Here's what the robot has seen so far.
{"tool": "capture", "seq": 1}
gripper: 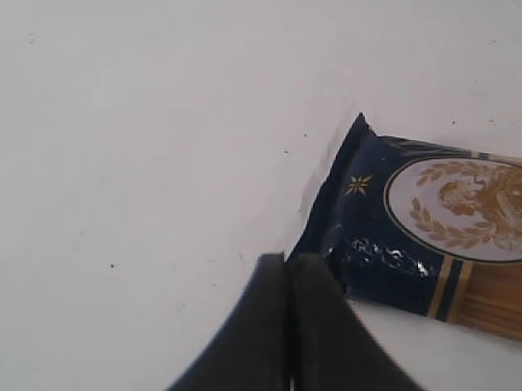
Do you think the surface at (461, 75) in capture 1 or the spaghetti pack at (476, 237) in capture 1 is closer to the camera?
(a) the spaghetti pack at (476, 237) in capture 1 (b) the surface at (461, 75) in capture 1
(a)
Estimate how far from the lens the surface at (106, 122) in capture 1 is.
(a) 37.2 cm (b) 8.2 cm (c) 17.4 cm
(a)
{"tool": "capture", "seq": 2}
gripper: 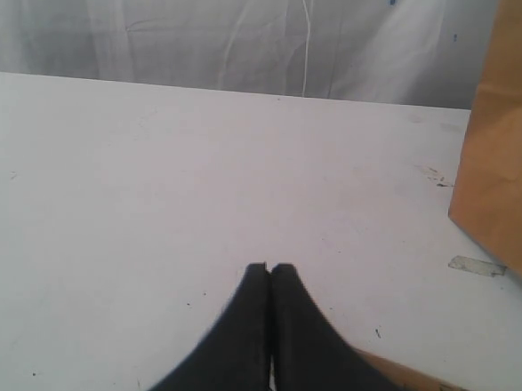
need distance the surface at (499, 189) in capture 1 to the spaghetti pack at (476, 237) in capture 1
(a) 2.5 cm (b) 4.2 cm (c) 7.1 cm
(a)
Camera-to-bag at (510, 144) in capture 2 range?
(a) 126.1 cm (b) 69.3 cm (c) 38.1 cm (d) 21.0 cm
(c)
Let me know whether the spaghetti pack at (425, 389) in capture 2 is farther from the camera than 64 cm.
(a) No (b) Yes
(a)
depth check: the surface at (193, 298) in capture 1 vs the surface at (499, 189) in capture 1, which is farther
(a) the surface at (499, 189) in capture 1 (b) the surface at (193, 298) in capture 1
(b)
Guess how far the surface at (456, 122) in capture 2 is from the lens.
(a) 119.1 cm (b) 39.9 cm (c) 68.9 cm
(c)
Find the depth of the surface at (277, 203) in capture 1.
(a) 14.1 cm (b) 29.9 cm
(b)
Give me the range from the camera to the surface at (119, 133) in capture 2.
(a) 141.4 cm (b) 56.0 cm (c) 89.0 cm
(b)
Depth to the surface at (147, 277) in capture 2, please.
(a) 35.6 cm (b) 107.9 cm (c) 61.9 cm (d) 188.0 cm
(a)
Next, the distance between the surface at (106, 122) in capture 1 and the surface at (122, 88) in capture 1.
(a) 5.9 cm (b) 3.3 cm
(b)
